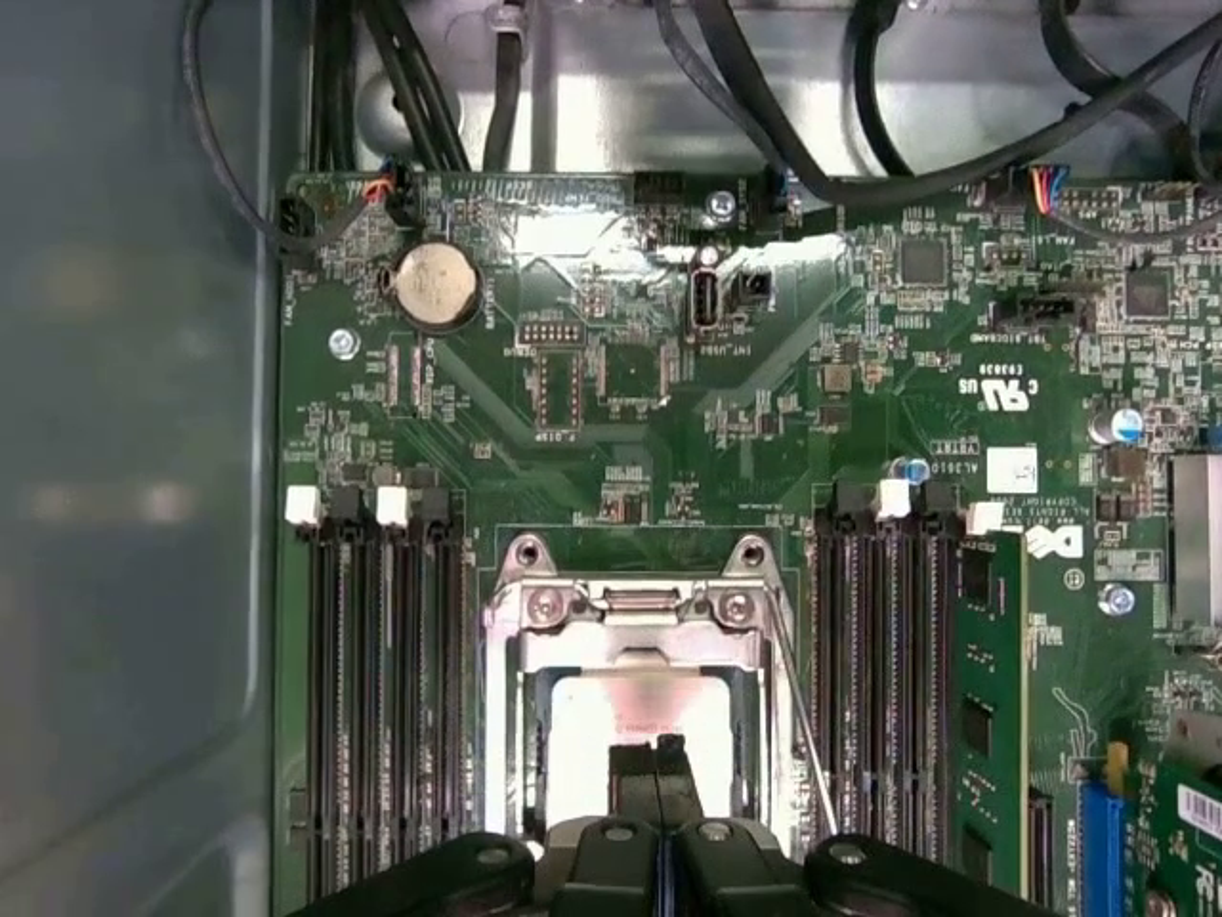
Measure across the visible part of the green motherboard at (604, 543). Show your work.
Real size ≈ 22.4 cm
Opposite edges: (282, 543), (1169, 545)
Size in pixels = √((1169 - 282)² + (545 - 543)²) = 887 px
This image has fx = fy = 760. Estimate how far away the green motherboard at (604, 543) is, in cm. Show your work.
Depth = focal length · real size / size in pixels = 760 · 22.4 / 887 = 19.2 cm
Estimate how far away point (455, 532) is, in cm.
18.8
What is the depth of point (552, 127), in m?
0.207
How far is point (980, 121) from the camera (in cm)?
20.6
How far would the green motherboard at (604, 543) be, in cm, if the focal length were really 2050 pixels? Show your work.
Depth = focal length · real size / size in pixels = 2050 · 22.4 / 887 = 51.8 cm
